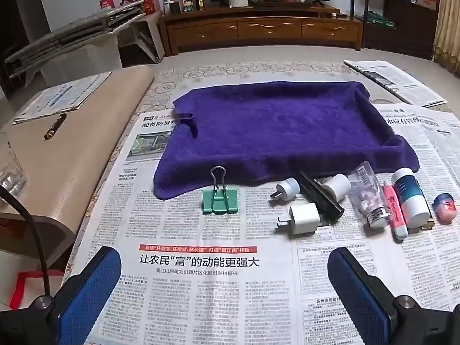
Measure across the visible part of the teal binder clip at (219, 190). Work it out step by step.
Physical span ≈ 3.9 cm
Edges: (203, 190), (236, 190)
Apparent span = 236 - 203 = 33 px
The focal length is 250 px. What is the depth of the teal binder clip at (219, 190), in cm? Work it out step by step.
Distance = focal length × physical span / apparent span = 250 × 3.9 / 33 = 29.5 cm
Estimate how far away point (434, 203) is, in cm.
24.5
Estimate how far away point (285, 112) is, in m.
0.414
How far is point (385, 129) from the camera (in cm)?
32.5
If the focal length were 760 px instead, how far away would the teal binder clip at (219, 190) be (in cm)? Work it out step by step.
Distance = focal length × physical span / apparent span = 760 × 3.9 / 33 = 89.8 cm
